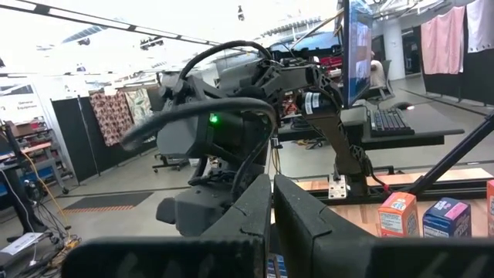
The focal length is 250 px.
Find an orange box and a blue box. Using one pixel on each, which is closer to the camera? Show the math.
Orange box: at (398, 221), depth ≈ 44.1 cm
Blue box: at (446, 220), depth ≈ 39.3 cm
Depths: 39.3 < 44.1
Closer to the camera: blue box
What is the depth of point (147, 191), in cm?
377.9
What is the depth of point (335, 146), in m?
0.612
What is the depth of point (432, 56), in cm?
544.8
